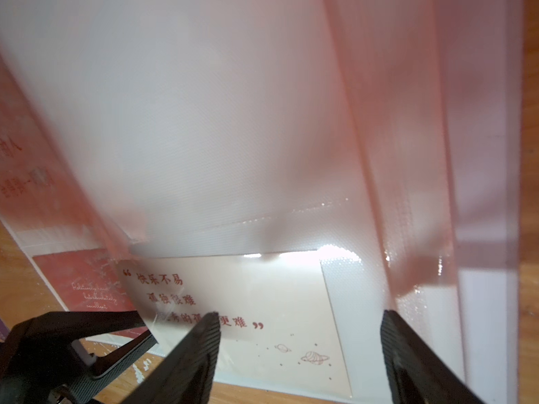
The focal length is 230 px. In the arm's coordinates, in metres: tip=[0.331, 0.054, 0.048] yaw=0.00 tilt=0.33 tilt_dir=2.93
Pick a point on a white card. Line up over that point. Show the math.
White card: pixel (266, 293)
Spot straight below the gripper: (322, 274)
Error right in the image ≈ -0.034 m
Error up in the image ≈ -0.021 m
Image right, in the arm's axes = (cos(yaw), sin(yaw)) = (cos(0.00), sin(0.00)) = (1.000, 0.000)
Image up, in the arm's axes = (-sin(yaw), cos(yaw)) = (0.000, 1.000)
Move = error right × image right + error up × image up = -0.034 × (1.000, 0.000) + (-0.021) × (0.000, 1.000) = (-0.034, -0.021) m
New position = tip + move = (0.331, 0.054) + (-0.034, -0.021) = (0.297, 0.033) m
Distance to move = √((-0.034)² + (-0.021)²) = 0.040 m
Lined up to begin with (within 0.02 m)? 0.040 ≥ 0.02, so no
